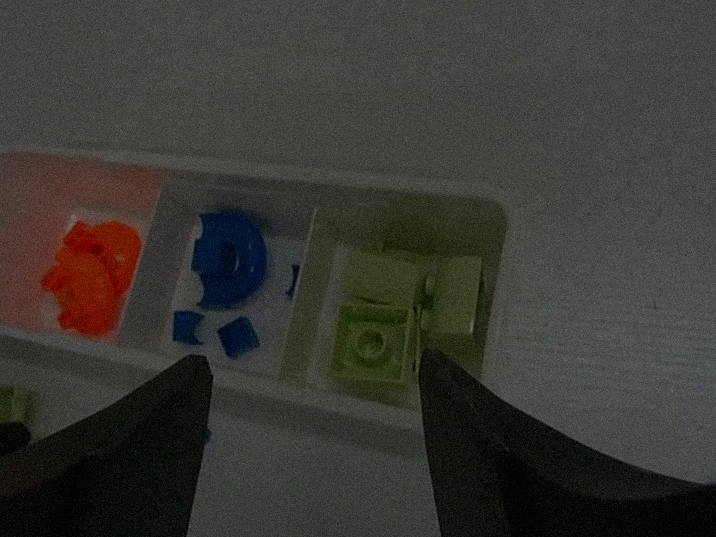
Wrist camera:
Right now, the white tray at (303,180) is 12.5 cm from the gripper tips.
